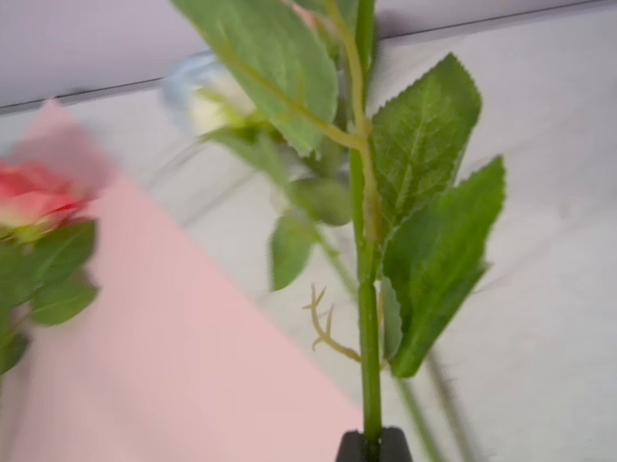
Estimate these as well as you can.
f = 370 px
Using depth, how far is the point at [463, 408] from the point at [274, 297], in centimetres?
About 14.0cm.
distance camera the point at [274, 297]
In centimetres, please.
About 26.4cm.
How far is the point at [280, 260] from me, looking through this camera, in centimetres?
About 26.6cm.
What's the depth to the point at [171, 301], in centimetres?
About 30.1cm.
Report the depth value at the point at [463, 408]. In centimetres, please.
About 19.7cm.
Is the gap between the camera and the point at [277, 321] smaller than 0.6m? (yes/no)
Yes.
